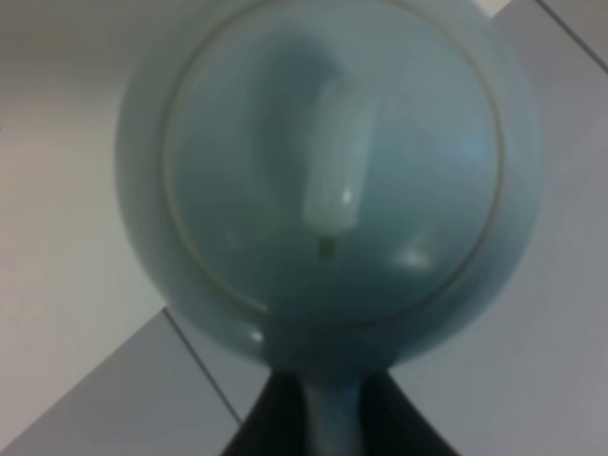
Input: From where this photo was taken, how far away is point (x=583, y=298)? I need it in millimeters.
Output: 438 millimeters, roughly.
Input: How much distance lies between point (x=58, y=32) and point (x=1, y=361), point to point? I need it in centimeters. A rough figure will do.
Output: Just about 23 centimeters.
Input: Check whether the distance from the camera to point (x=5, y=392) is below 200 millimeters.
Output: no
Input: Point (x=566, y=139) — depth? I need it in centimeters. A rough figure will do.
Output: Approximately 43 centimeters.
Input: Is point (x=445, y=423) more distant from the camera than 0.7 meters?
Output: no
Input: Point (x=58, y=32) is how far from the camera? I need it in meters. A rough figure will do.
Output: It's about 0.19 meters away.
